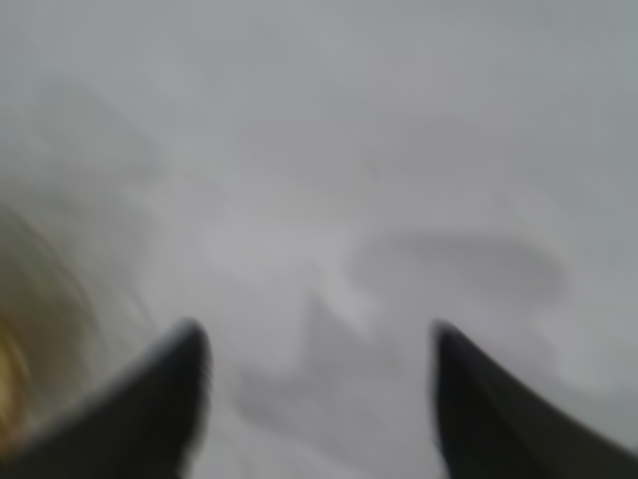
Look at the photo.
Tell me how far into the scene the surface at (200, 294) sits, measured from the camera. That's 23.1cm.
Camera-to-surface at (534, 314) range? Estimated at 19.4cm.
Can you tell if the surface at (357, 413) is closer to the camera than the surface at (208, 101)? Yep
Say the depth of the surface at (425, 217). Roughly 21.1cm from the viewpoint.
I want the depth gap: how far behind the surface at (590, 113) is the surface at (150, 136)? Estimated 5.2cm.
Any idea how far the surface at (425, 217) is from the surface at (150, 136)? approx 14.1cm
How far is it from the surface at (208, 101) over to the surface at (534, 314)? About 17.4cm, straight-line.
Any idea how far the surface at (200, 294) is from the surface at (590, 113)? It's about 17.9cm.
